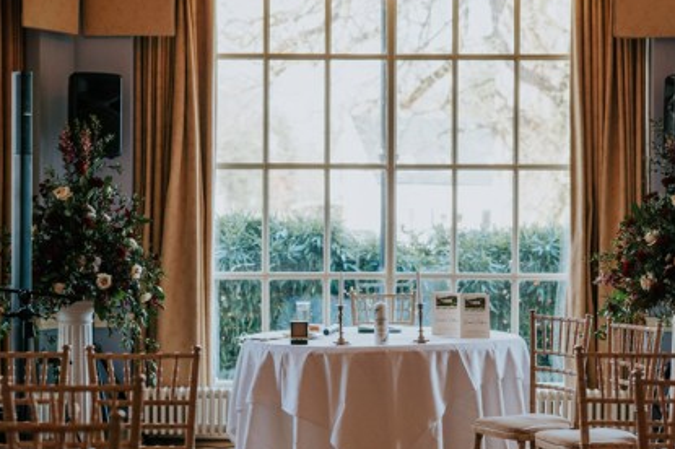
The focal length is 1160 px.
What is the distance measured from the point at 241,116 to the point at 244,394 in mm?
2854

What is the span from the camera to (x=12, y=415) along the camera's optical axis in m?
3.96

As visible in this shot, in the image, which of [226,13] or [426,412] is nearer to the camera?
[426,412]

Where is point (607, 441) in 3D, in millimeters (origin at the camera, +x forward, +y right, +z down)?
(5384, 1267, 1020)

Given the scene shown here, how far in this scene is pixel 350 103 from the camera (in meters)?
8.74

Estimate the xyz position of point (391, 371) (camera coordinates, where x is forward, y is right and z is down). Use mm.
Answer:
(6108, 283, 776)

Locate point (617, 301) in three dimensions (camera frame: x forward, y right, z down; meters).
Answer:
(7.38, 1.80, 0.50)

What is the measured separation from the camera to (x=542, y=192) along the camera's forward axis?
8635mm

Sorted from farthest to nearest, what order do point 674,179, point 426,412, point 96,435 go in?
point 674,179, point 426,412, point 96,435

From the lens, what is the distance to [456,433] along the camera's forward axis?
6298 mm

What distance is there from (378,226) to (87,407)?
2.62 meters

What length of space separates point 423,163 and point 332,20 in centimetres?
127

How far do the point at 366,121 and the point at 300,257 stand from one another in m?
1.14

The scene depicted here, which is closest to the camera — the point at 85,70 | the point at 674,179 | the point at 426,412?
the point at 426,412

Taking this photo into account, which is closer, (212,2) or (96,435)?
(96,435)

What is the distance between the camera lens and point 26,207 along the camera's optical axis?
6914 mm

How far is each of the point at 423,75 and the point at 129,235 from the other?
251cm

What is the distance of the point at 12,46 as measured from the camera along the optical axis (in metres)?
8.15

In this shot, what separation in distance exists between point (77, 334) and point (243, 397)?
157 centimetres

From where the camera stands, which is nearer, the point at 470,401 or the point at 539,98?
the point at 470,401

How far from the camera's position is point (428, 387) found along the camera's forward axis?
6112 millimetres

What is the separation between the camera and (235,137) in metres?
8.75

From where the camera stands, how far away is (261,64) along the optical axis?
28.7 ft
